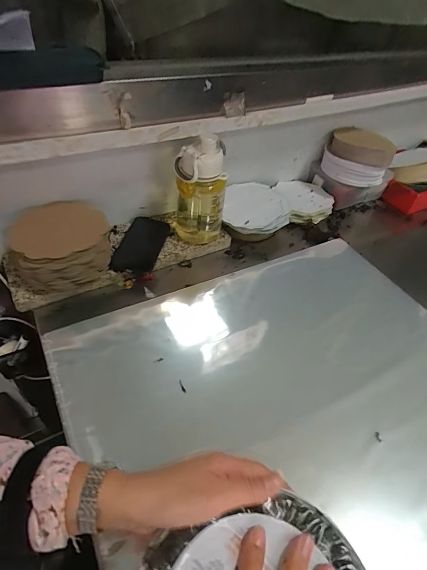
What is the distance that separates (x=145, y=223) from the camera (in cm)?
70.5

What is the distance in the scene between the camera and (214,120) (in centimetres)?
58.1

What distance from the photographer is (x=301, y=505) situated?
313 millimetres

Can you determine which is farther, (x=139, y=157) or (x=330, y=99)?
(x=330, y=99)

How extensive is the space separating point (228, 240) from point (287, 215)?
141 mm

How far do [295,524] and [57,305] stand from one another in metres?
0.463

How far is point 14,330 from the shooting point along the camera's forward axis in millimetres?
642

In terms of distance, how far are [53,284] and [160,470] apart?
1.092ft

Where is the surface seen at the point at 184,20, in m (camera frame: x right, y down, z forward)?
(-0.054, -0.492, 0.624)

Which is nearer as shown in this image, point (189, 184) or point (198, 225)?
point (189, 184)

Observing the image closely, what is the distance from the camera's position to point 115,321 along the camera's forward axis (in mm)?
564

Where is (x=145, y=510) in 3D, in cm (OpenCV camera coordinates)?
(-5.7, 18.7, 27.8)

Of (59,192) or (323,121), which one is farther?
(323,121)

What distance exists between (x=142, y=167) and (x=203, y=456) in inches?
19.85

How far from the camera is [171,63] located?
1.836ft

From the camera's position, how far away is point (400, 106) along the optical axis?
2.848 ft

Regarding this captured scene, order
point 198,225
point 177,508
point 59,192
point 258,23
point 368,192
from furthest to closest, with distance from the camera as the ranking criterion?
point 368,192 → point 258,23 → point 198,225 → point 59,192 → point 177,508

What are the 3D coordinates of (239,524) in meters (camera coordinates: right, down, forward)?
(0.023, 0.214, 0.299)

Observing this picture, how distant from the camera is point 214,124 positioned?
58.1 cm

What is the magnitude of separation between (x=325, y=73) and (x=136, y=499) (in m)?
0.761

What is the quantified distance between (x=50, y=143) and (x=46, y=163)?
0.052 meters

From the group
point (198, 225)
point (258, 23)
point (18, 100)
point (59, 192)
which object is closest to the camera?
point (18, 100)

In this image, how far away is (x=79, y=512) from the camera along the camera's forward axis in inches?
10.91
